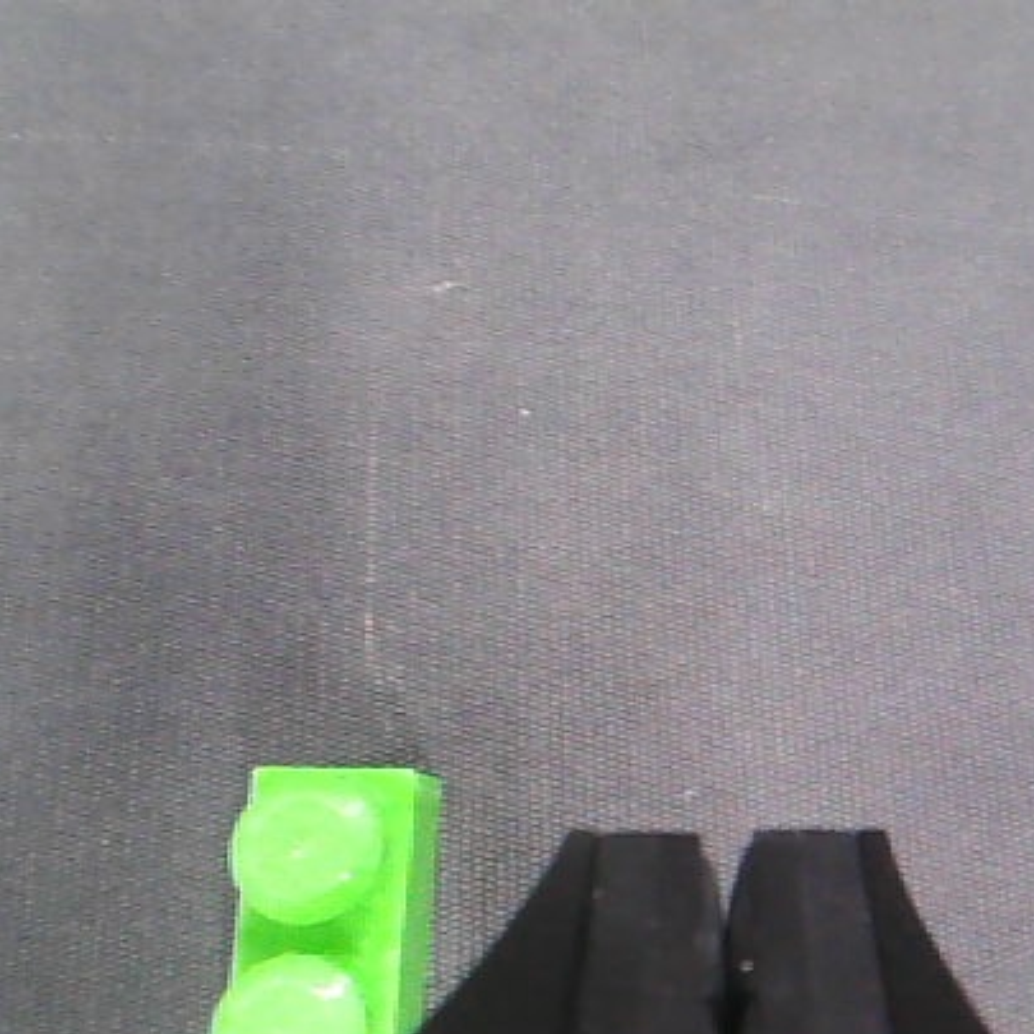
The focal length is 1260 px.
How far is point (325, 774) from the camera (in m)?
0.246
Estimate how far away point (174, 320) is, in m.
0.305
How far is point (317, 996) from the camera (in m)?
0.229
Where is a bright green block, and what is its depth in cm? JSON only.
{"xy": [333, 856], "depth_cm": 23.4}
